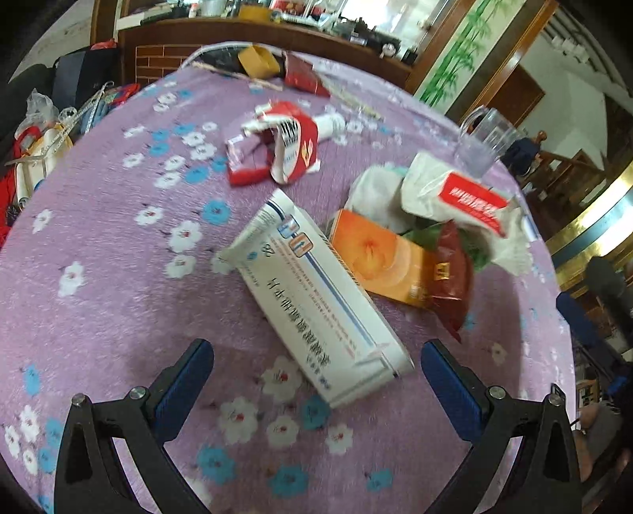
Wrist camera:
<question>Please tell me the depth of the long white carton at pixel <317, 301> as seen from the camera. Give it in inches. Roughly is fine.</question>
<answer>Close to 5 inches.</answer>
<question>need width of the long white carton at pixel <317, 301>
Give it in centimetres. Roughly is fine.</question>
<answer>I'd say 5 centimetres.</answer>
